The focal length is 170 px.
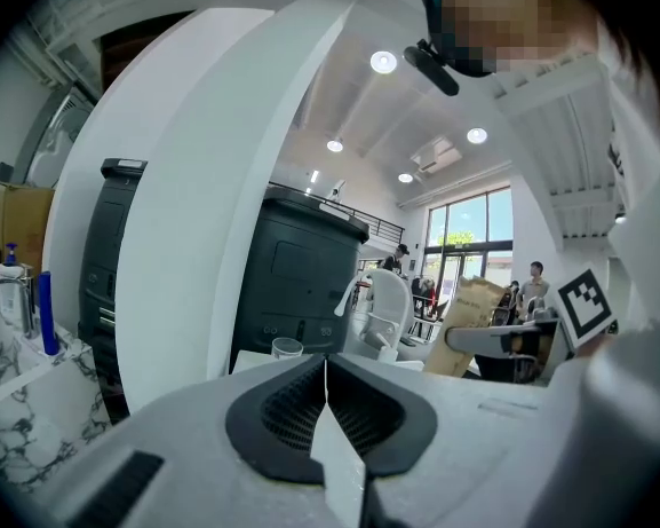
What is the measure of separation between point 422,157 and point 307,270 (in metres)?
6.08

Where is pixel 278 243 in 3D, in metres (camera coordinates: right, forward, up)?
(-0.176, 0.577, 0.072)

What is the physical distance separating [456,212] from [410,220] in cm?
200.1

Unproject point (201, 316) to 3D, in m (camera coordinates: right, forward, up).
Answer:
(-0.217, 0.245, -0.088)

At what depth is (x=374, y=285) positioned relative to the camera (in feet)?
4.12

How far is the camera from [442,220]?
5929mm

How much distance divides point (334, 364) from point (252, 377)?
4.6 cm

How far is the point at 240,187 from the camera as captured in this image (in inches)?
10.43

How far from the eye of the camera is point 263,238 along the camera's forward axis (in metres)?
0.56

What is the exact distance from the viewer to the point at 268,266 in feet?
1.85

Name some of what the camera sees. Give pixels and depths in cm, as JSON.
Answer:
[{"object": "cup", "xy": [286, 347], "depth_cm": 42.1}]

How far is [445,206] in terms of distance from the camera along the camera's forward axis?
5814mm

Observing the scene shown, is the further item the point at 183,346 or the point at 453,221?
the point at 453,221

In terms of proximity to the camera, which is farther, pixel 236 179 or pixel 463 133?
pixel 463 133

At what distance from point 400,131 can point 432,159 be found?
1275mm

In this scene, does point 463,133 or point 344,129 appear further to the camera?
point 344,129

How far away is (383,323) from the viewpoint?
41.65 inches

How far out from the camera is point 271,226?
22.38 inches
